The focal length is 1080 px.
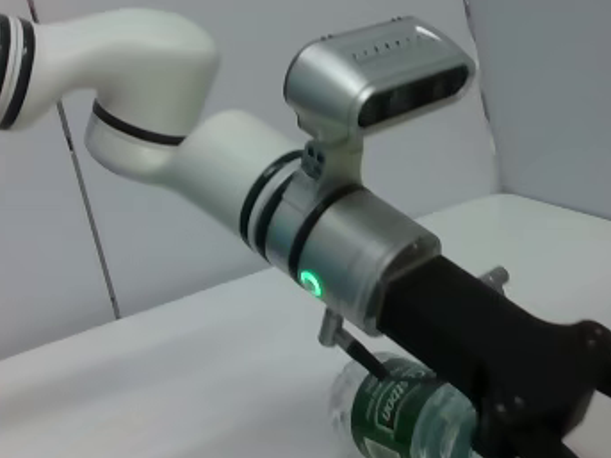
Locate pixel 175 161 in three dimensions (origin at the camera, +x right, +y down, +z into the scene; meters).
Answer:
(-0.071, -0.037, 0.593)

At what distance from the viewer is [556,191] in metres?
1.01

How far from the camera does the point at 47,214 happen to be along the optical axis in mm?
954

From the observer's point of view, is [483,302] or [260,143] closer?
[483,302]

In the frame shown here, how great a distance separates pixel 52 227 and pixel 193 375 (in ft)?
0.74

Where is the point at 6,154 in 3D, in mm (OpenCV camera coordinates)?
(-253, -64, 931)

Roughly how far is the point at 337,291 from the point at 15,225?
50.0 cm

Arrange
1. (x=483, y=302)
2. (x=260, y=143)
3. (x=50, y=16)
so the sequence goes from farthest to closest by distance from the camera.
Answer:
1. (x=50, y=16)
2. (x=260, y=143)
3. (x=483, y=302)

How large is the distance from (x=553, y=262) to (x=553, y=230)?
3.21 inches

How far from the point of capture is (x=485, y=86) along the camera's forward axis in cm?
106.5

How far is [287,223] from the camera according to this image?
0.54 m

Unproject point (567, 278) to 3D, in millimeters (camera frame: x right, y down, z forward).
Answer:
(204, 39, 835)

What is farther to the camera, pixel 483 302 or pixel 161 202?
pixel 161 202

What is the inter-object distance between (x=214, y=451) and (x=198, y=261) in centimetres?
34.1

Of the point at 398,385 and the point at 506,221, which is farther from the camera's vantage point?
the point at 506,221

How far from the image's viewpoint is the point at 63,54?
0.57m

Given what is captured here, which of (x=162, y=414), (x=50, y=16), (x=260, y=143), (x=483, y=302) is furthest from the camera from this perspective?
(x=50, y=16)

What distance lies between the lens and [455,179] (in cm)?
108.1

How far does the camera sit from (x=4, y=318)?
95.6 centimetres

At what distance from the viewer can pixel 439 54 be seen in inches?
20.16

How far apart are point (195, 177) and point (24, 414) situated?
31.8cm

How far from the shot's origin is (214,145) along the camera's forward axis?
0.58 meters

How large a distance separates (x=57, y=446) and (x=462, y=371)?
0.37 m
